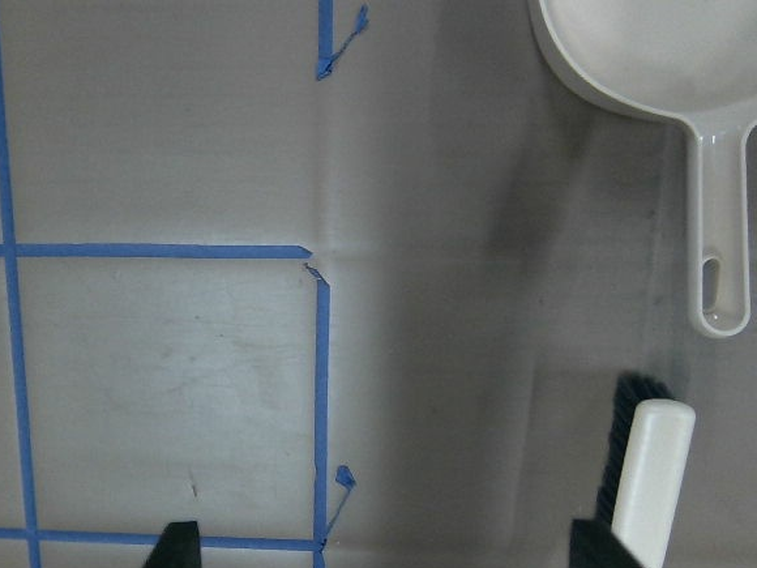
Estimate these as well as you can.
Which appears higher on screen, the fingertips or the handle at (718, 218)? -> The handle at (718, 218) is higher in the photo.
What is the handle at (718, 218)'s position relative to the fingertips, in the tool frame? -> Approximately 20.8 cm to the right, 9.4 cm up and 20.3 cm forward.
